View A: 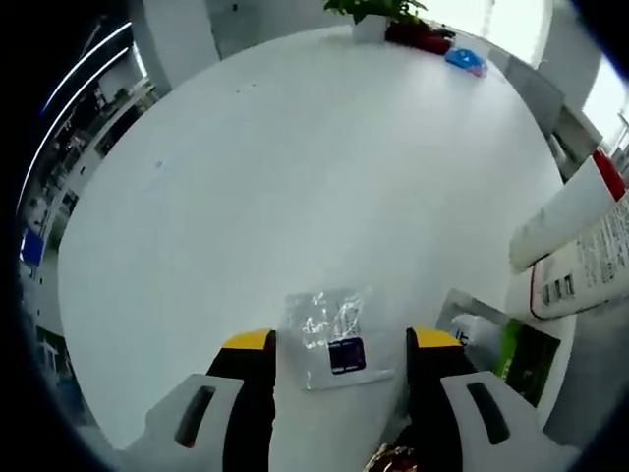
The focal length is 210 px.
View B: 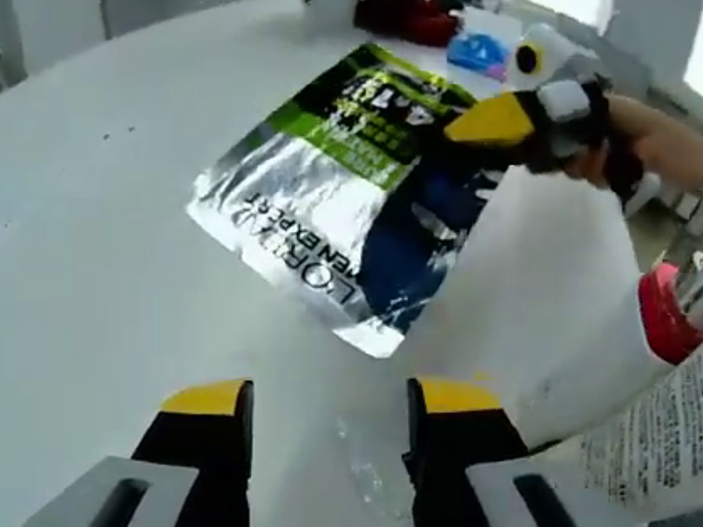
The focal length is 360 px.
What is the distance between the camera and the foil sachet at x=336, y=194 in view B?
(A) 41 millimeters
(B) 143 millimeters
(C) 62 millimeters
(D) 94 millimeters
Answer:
(B)
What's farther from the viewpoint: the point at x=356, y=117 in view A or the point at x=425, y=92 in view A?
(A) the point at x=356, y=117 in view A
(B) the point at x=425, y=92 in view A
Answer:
(B)
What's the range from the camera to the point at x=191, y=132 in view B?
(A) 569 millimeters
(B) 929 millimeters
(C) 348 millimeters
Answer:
(C)
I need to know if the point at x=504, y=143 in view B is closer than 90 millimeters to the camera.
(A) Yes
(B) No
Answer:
(B)
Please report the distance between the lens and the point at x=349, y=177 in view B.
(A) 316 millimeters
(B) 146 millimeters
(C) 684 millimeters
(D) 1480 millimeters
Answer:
(B)
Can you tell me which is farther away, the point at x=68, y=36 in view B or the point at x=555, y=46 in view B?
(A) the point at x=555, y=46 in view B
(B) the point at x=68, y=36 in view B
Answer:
(B)
